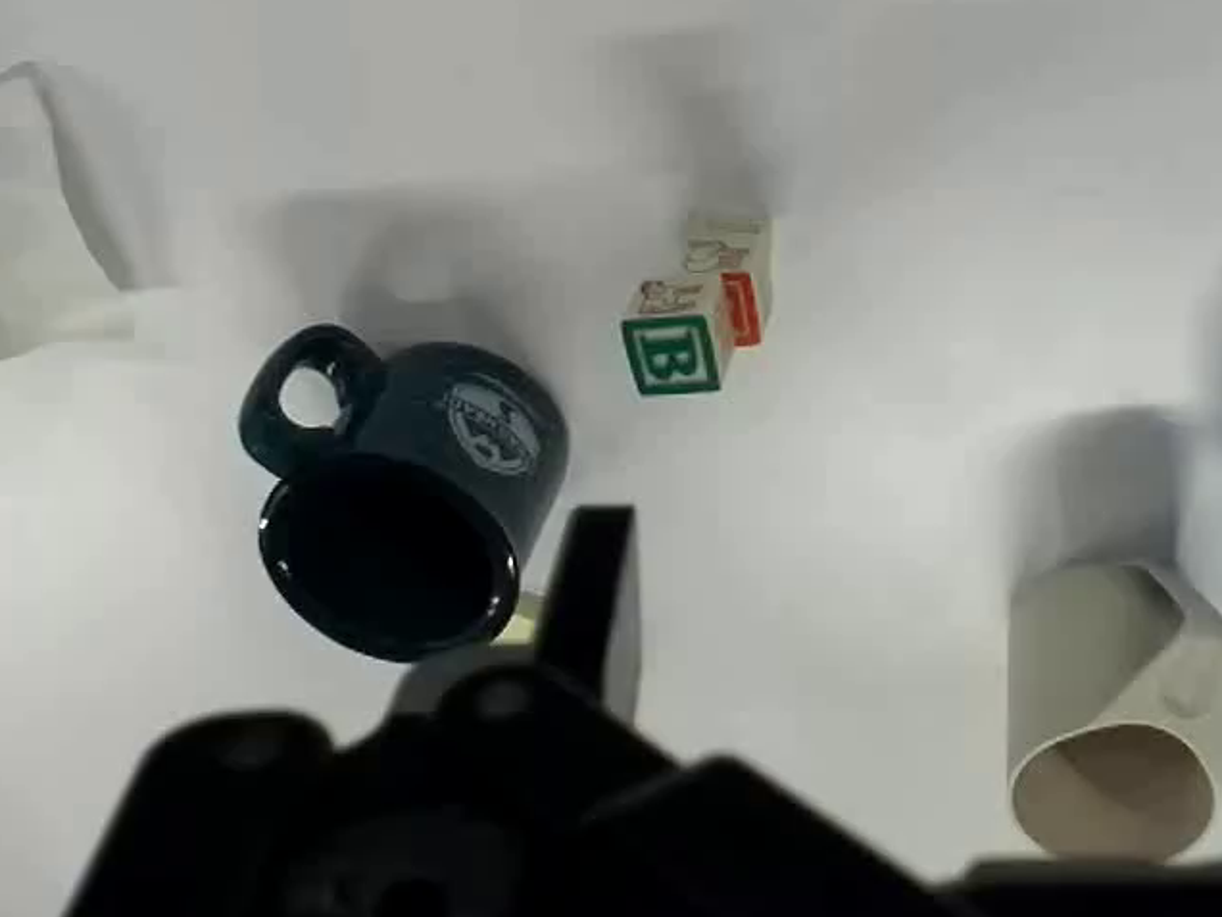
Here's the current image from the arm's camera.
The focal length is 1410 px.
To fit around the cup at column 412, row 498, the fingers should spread 12 cm.
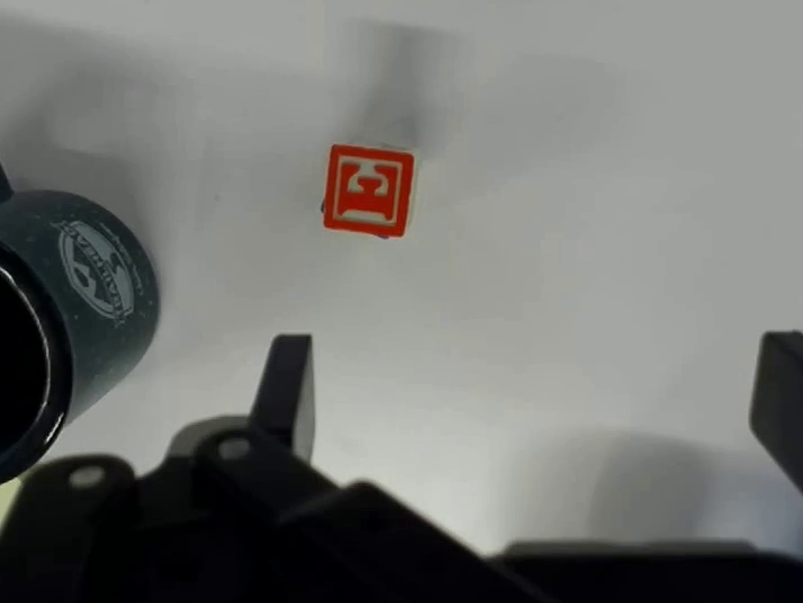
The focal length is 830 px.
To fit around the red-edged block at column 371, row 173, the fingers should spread 3 cm.
